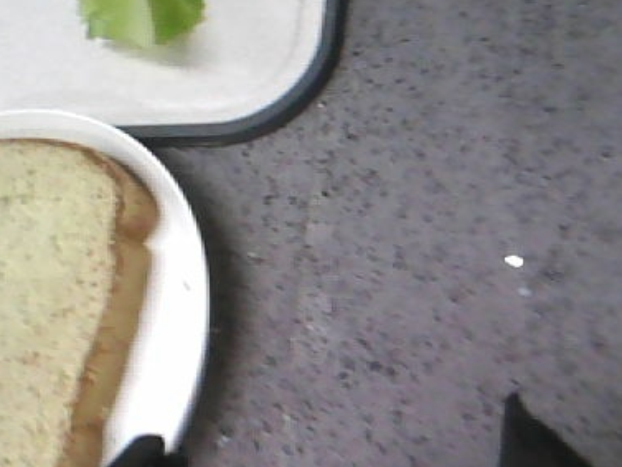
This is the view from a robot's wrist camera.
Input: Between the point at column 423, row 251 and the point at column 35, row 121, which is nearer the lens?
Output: the point at column 423, row 251
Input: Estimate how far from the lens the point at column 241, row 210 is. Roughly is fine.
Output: 30 cm
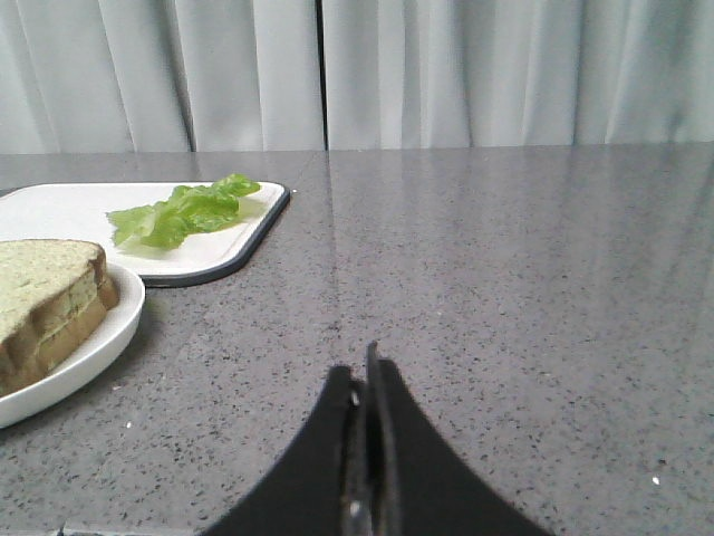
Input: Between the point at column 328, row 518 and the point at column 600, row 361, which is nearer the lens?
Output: the point at column 328, row 518
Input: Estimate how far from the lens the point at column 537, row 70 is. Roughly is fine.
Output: 70 cm
